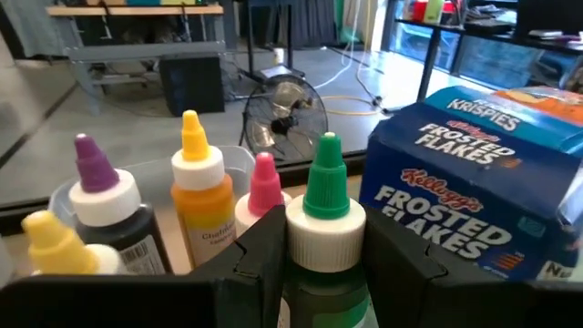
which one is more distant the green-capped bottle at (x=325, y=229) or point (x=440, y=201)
point (x=440, y=201)
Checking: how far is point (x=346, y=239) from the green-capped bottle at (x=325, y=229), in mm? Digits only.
7
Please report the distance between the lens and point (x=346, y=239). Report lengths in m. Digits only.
0.087
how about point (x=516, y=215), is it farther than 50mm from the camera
yes
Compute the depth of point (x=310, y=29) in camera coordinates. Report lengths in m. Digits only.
4.336
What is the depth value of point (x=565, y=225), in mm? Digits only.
88
